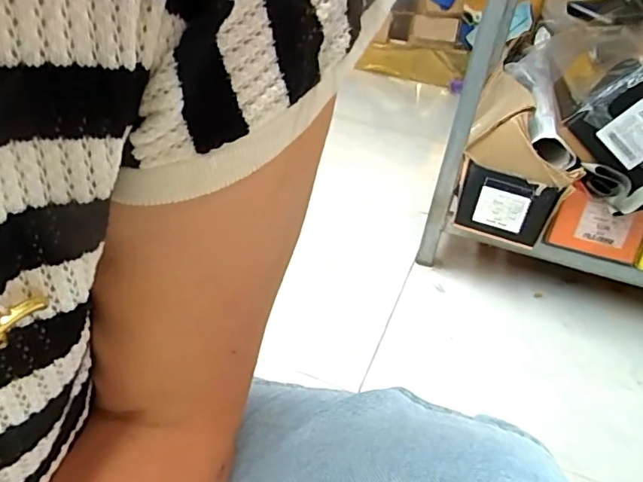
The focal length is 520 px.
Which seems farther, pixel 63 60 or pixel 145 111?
pixel 145 111

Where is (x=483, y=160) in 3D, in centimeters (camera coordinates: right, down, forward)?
(33.9, -16.9, 108.8)

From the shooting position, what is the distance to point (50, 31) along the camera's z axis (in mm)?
109

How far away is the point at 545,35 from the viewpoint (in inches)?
83.86

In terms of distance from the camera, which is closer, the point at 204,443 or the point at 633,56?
the point at 204,443

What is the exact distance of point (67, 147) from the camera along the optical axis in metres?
0.121

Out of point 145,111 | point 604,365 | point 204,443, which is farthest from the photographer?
point 604,365

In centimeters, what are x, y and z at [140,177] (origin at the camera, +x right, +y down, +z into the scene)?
(-5.1, -1.8, 14.7)

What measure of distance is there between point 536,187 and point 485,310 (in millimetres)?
298

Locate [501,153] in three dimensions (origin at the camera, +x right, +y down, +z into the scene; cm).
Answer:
(37.1, -18.1, 107.3)

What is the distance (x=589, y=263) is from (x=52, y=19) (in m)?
1.251

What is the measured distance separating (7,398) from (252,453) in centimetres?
13.7

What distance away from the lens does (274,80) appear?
0.147 meters

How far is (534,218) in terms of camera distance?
108.9cm

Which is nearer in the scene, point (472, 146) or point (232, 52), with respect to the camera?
point (232, 52)

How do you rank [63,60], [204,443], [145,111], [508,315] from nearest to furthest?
[63,60]
[145,111]
[204,443]
[508,315]

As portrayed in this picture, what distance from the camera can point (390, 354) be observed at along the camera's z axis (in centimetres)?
115.1

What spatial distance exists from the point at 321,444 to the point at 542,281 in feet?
3.752

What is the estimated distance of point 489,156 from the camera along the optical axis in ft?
3.555

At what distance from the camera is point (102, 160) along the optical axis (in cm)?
12.6

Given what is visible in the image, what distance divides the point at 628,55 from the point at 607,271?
45.9cm

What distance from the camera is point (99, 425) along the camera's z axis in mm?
213

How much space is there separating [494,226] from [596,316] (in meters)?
0.317
